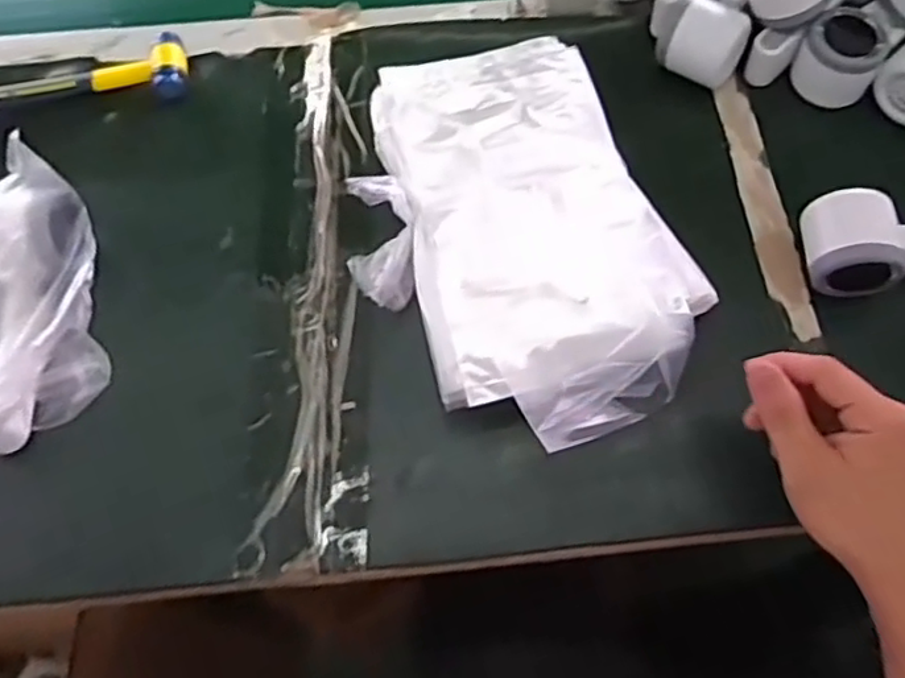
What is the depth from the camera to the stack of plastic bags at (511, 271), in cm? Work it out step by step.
Opposite edges: (390, 66), (601, 437)
True size across the line of sight ≈ 27.7 cm
Size in the image = √((601 - 390)² + (437 - 66)²) = 427 px
Focal length ≈ 770 px
Distance = focal length × true size / size in the image = 770 × 27.7 / 427 = 50.0 cm
